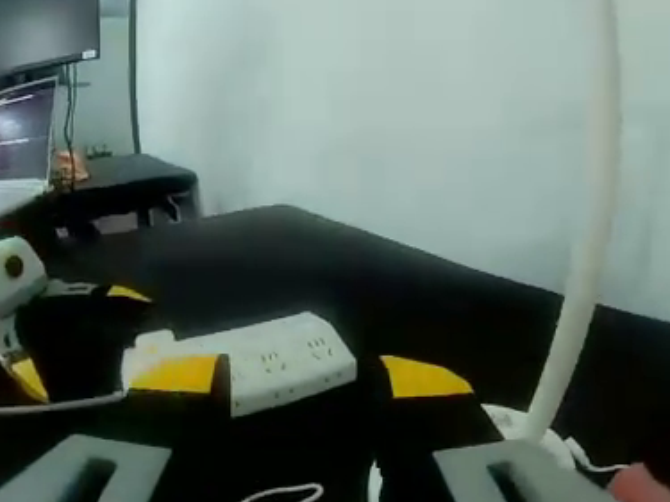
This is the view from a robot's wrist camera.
the power strip at (x=256, y=363) depth - 11.9 inches
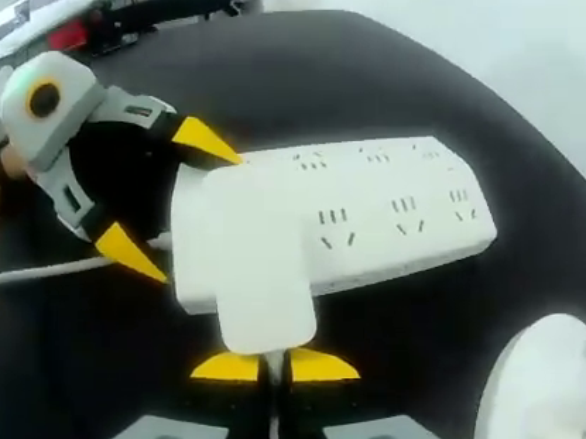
the spot at (x=408, y=134) depth - 10.5 inches
